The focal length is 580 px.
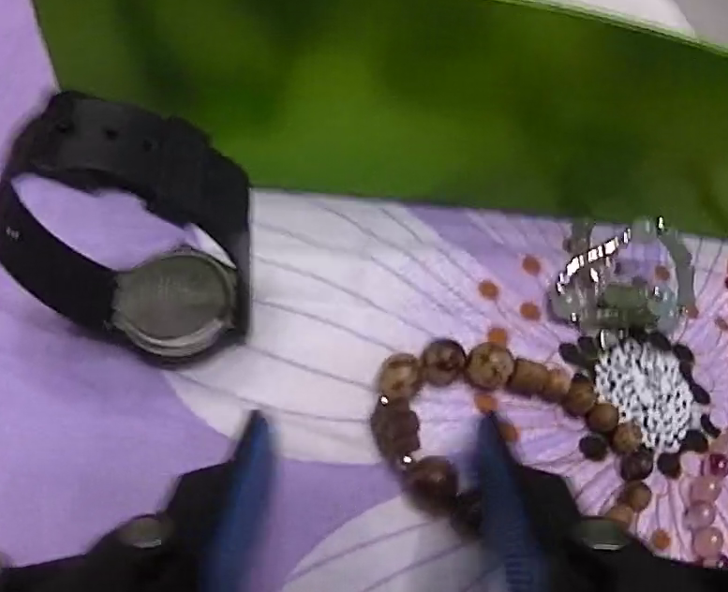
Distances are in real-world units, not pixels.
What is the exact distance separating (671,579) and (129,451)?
114 millimetres

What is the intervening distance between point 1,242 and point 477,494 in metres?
0.116

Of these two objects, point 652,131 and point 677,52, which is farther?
point 652,131

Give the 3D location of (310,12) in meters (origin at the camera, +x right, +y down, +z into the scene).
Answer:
(-0.012, -0.062, 0.114)

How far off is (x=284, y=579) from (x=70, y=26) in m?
0.136

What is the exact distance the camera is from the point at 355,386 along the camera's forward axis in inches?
5.51

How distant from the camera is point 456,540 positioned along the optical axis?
0.401 ft

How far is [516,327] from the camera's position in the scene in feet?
0.504

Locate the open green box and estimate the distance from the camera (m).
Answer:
(466, 96), 0.134 m

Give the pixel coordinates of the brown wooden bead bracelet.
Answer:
(522, 382)

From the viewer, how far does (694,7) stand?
258mm

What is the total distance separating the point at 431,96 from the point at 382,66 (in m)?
0.015

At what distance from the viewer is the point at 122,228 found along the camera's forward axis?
0.155 m

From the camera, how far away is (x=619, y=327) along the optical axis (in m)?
0.155

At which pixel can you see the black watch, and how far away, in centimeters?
(133, 237), 15.4 centimeters

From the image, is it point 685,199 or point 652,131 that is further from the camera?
point 685,199

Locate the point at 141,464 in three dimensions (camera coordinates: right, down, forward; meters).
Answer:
(-0.052, 0.039, 0.123)

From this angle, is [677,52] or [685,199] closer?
[677,52]

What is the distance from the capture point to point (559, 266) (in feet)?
0.542

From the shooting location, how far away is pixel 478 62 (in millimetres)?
125
